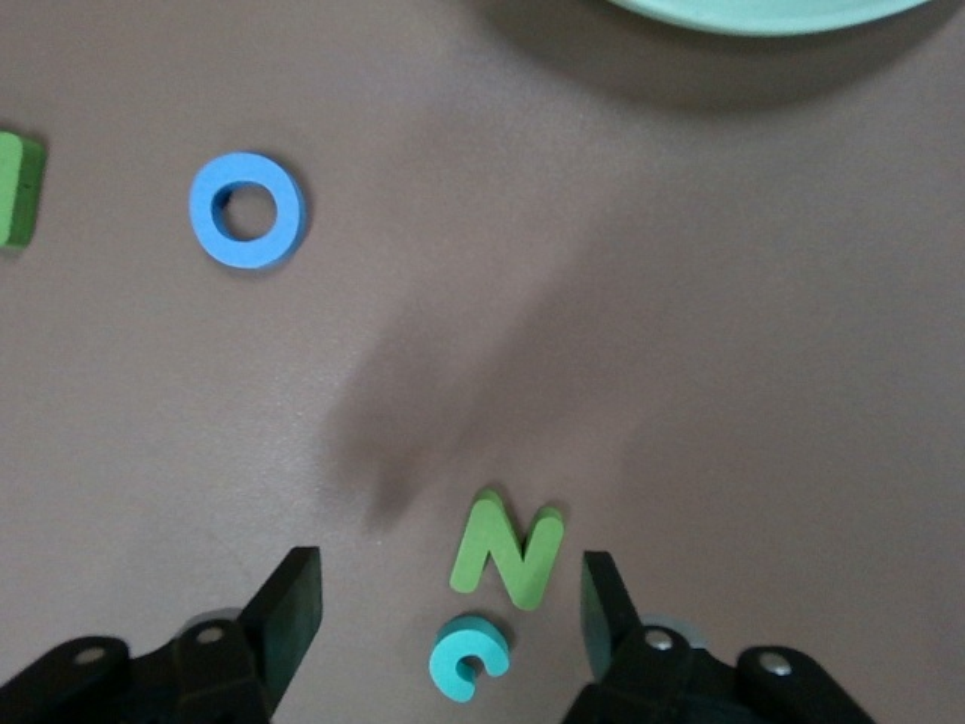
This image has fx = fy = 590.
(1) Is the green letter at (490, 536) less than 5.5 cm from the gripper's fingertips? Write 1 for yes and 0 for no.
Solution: 1
